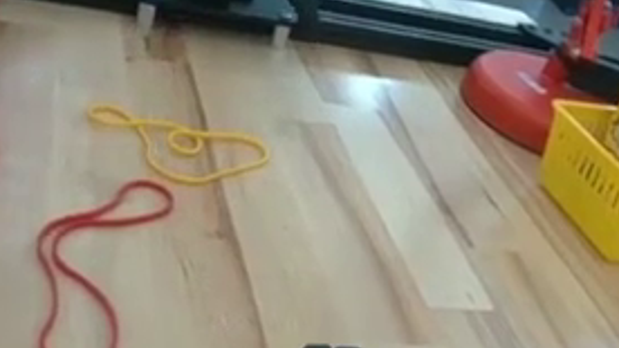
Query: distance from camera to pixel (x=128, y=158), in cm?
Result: 40 cm
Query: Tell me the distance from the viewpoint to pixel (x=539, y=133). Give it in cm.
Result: 56 cm
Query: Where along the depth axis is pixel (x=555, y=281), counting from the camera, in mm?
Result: 427 mm
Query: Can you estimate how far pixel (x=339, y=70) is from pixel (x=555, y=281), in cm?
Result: 25 cm
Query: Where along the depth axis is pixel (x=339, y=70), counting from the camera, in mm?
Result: 590 mm
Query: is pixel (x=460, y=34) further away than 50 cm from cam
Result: yes
